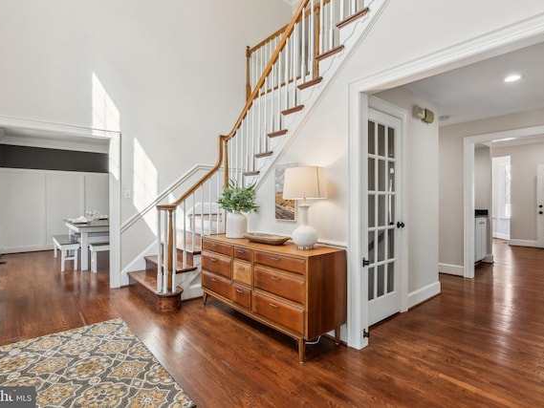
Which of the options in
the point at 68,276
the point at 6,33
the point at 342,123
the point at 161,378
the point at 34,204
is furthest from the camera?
the point at 34,204

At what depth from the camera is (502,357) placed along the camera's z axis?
2307 mm

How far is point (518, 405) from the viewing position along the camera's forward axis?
1.77m

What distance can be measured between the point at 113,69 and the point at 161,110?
2.65ft

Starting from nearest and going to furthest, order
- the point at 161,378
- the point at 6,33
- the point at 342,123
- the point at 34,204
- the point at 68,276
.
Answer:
the point at 161,378, the point at 342,123, the point at 6,33, the point at 68,276, the point at 34,204

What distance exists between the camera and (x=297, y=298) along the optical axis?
7.57 feet

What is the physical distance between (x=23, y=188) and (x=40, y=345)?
6.03 metres

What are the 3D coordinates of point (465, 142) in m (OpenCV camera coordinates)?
(3.16, -1.00, 4.82)

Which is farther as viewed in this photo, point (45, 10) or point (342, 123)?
point (45, 10)

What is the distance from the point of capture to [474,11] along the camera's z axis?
180 centimetres

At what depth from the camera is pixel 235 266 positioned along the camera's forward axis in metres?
2.99

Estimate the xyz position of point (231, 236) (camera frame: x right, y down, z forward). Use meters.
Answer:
(-0.44, 0.36, 3.31)

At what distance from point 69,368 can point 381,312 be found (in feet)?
8.96

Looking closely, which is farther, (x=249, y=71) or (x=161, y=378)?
(x=249, y=71)

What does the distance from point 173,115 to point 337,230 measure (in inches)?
138

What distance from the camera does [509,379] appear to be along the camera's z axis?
79.7 inches

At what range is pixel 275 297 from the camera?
2515mm

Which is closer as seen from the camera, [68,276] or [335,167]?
[335,167]

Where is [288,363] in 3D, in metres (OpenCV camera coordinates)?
(0.13, 1.22, 2.27)

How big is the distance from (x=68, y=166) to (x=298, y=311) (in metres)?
7.56

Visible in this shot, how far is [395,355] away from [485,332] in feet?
3.58

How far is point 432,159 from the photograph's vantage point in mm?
3794

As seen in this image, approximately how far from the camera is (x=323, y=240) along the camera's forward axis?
2.73 meters
